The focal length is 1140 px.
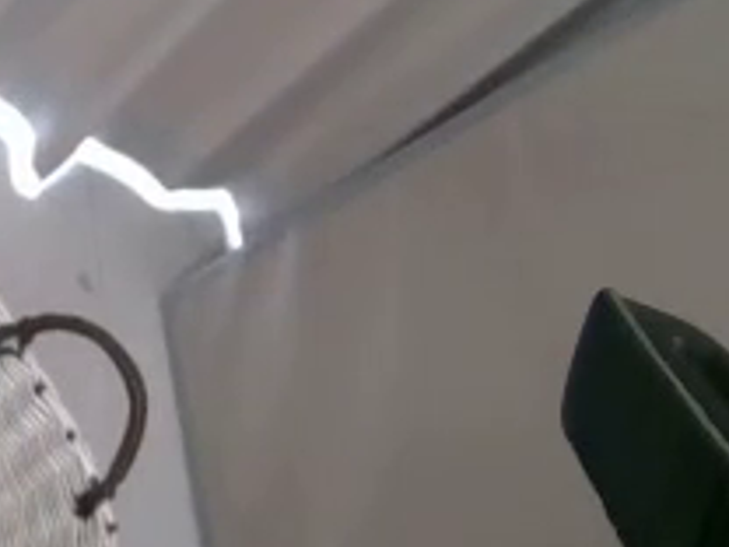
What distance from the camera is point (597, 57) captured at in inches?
54.52

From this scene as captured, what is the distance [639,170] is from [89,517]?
75.7 cm

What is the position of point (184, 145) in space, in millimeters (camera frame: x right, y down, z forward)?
(-268, -189, 1686)

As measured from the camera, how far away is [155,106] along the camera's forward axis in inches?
63.19

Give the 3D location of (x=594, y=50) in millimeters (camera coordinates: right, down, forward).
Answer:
(241, -245, 1394)

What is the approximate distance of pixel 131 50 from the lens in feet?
4.900

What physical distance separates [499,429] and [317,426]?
0.850 ft

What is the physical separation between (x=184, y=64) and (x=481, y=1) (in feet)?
1.262

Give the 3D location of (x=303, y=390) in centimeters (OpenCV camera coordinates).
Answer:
(-8.4, 15.4, 151.1)

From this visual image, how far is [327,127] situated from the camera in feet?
5.635

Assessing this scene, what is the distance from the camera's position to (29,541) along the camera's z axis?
81.5cm

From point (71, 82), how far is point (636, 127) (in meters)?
0.707

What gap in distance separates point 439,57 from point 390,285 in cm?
34.8

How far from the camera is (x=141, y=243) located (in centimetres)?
174.1

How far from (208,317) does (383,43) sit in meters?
0.447

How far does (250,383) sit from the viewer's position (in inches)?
61.98

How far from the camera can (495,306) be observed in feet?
4.476

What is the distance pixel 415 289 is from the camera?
1447mm
